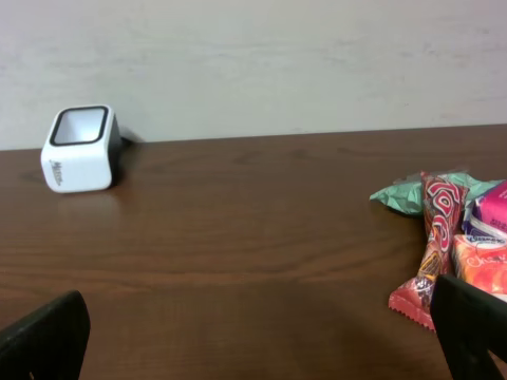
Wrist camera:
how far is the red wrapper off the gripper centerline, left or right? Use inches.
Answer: right 6.3
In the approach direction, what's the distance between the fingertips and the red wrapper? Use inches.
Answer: 7.1
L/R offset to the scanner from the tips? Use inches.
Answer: left 8.6
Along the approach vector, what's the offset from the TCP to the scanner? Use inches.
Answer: 13.4
